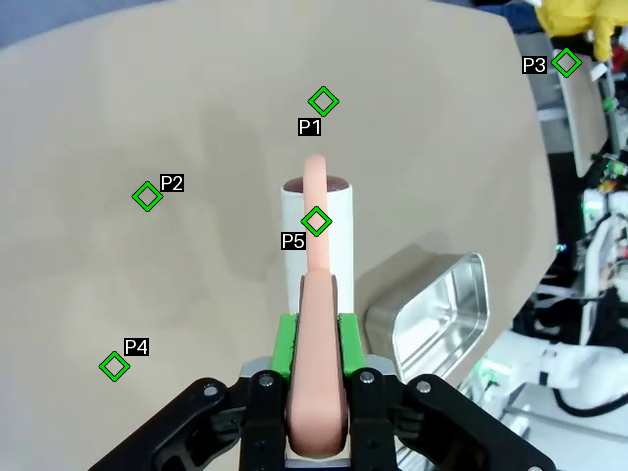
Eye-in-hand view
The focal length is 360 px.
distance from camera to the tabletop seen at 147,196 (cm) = 25.9
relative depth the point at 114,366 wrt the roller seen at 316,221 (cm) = 7.7
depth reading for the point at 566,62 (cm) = 127.3
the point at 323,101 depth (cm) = 34.8
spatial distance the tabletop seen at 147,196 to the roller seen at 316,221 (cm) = 16.2
